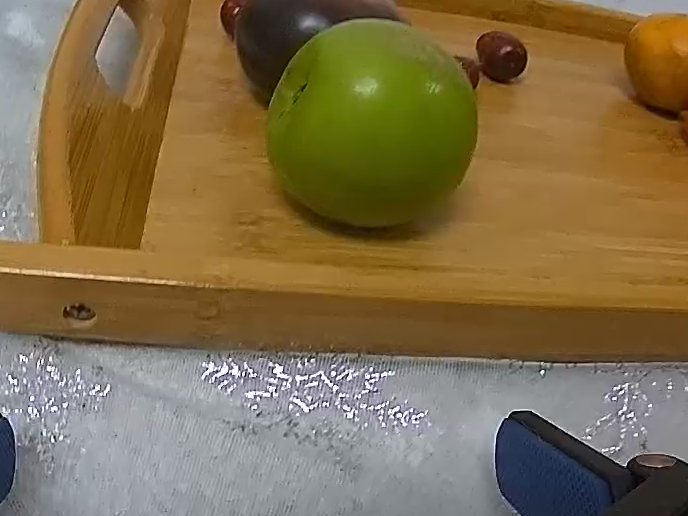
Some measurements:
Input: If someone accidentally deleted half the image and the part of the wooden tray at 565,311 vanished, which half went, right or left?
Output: Right.
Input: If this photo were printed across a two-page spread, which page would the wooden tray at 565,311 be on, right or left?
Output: Right.
